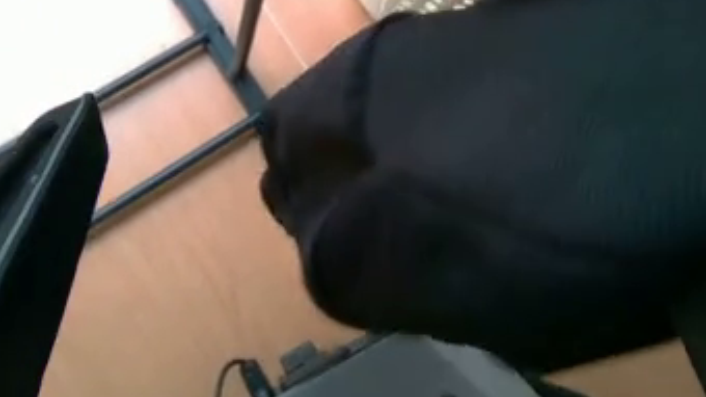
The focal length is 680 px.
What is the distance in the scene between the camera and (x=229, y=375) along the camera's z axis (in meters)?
1.02

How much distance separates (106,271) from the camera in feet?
3.31

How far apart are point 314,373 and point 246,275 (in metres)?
0.26

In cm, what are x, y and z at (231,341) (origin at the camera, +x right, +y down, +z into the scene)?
(-18.7, 21.6, 104.0)

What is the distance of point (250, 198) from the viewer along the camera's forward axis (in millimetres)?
1081

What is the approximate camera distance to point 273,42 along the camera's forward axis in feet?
3.81

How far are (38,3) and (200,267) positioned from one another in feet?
1.64

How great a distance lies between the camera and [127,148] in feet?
3.42

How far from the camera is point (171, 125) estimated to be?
3.492 ft

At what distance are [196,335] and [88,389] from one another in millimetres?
169

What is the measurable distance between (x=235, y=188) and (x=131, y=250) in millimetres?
186

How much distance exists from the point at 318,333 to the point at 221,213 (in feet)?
0.79

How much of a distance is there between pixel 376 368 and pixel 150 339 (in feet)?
1.18

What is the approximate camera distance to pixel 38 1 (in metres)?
1.04

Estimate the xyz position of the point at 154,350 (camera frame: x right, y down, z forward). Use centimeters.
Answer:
(-29.6, 22.4, 100.9)

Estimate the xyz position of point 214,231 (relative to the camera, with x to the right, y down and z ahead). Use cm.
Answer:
(-21.8, 5.1, 106.1)

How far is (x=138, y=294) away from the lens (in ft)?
3.34

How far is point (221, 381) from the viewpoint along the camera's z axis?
1.03 meters
